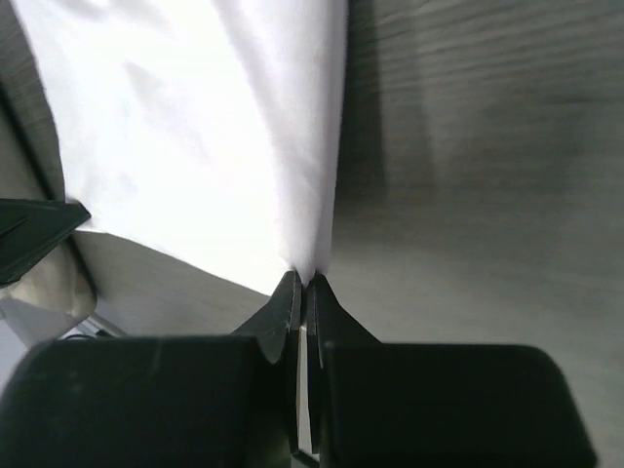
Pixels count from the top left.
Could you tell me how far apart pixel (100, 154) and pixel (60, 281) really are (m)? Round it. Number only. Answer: 0.28
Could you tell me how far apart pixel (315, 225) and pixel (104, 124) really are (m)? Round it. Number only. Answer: 0.17
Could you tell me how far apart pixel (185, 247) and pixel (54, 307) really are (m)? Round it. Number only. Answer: 0.32
